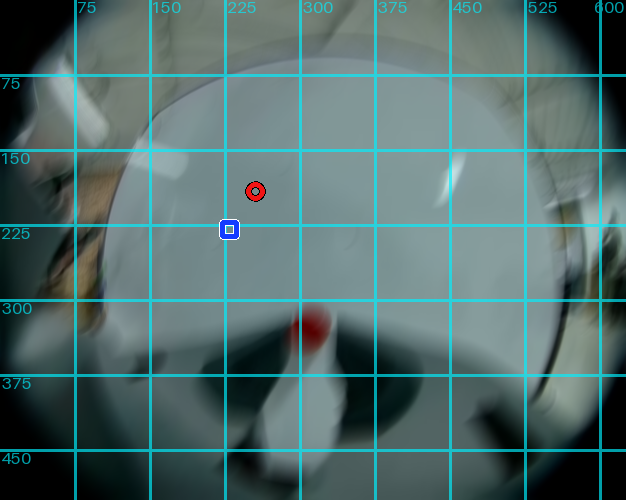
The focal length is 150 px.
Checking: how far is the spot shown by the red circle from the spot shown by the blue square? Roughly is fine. Estimated: 50 mm.
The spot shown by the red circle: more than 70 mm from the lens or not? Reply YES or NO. YES.
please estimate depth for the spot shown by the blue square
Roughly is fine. It's about 145 mm away.
